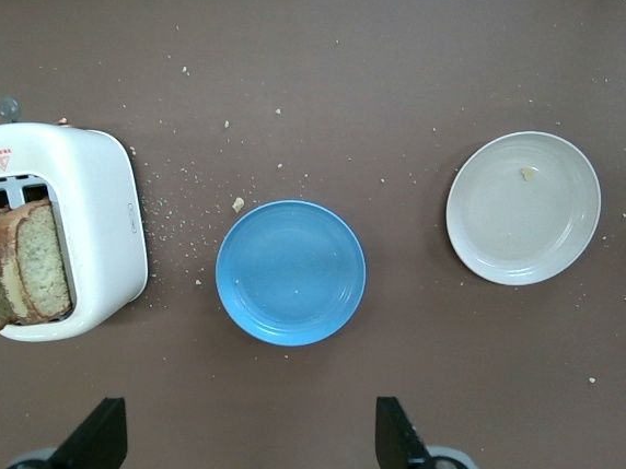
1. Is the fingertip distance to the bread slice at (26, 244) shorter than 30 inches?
yes
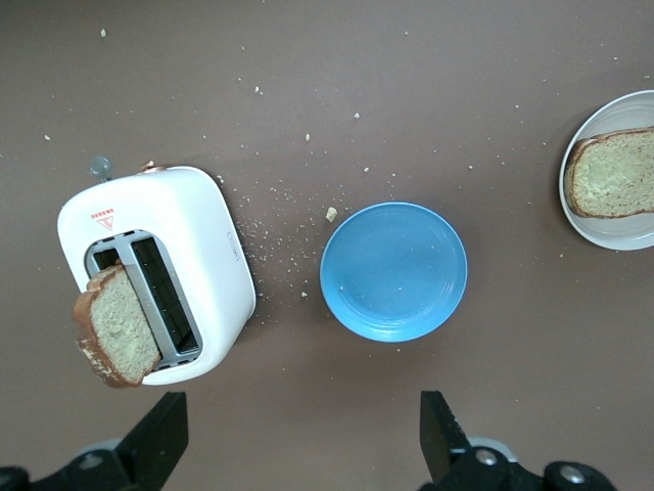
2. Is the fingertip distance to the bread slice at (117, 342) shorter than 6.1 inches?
no
